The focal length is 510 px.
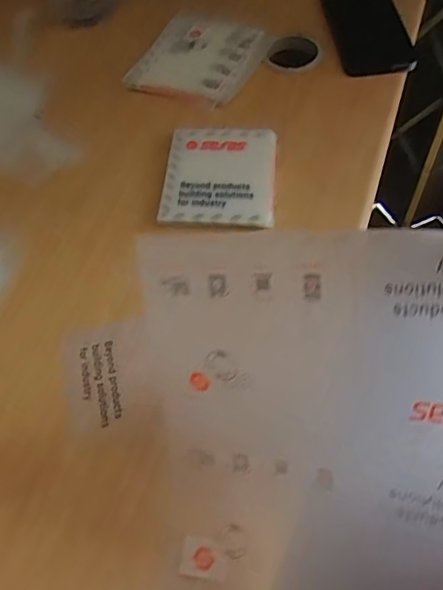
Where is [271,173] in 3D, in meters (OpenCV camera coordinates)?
(0.045, -0.110, 0.455)

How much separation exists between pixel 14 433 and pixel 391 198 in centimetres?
112.0

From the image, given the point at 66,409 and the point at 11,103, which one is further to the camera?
the point at 11,103

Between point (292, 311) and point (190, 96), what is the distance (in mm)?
345

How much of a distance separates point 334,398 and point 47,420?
0.682 feet

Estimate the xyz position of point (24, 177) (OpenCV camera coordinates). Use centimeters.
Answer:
(-18.8, -11.3, 48.9)

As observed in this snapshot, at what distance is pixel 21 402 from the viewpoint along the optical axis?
36.6cm

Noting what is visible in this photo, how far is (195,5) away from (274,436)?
0.570 m

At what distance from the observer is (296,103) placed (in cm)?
50.5

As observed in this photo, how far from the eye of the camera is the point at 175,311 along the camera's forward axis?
0.935 ft

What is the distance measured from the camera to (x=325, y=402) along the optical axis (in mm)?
268

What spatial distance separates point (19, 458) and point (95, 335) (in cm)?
9.9

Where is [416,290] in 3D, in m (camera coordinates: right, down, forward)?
(0.090, -0.002, 0.234)

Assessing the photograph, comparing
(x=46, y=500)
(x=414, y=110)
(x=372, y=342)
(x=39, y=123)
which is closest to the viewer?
(x=372, y=342)

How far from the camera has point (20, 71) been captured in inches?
21.32

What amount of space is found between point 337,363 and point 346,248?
0.059 metres

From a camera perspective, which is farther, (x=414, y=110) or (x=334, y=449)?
(x=414, y=110)

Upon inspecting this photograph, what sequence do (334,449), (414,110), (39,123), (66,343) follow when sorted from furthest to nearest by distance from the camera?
(414,110) > (39,123) > (66,343) > (334,449)

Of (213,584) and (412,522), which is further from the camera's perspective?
(213,584)

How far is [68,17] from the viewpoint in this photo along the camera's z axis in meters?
0.590

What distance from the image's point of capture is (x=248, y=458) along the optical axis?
300mm

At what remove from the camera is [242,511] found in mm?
302

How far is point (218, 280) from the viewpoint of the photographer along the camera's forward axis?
0.268 metres
